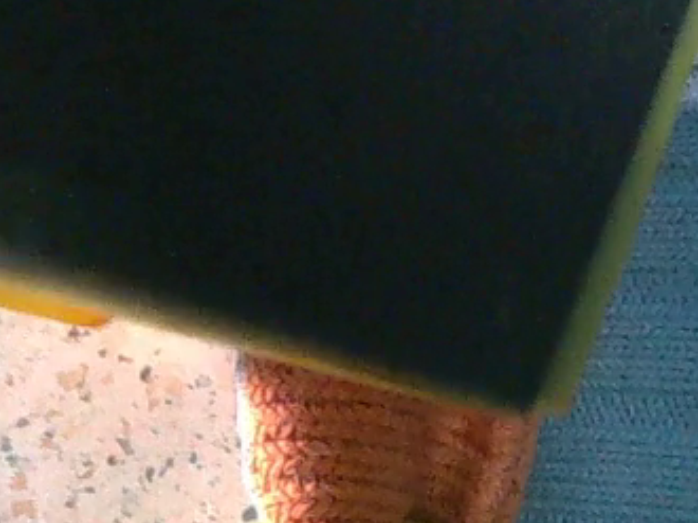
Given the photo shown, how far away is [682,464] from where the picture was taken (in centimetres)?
9.5

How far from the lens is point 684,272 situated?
3.97 inches

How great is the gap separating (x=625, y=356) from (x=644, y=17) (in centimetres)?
6.3

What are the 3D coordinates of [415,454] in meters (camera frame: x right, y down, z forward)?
(0.007, 0.019, 0.082)

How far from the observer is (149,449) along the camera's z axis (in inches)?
4.79

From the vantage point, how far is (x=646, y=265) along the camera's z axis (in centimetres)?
10.2

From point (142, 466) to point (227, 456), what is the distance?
0.014 meters

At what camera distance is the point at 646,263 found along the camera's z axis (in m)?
0.103

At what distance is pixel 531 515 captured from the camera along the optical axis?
0.326ft

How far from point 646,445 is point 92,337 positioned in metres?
0.083

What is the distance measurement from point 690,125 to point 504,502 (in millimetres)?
52

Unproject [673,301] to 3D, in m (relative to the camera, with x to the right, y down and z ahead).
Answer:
(0.039, 0.005, 0.101)

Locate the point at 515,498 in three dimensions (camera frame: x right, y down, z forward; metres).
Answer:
(0.019, 0.027, 0.096)

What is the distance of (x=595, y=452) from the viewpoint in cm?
9.9

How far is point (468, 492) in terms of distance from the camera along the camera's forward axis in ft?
0.283

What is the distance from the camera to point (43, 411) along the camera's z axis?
0.130 meters
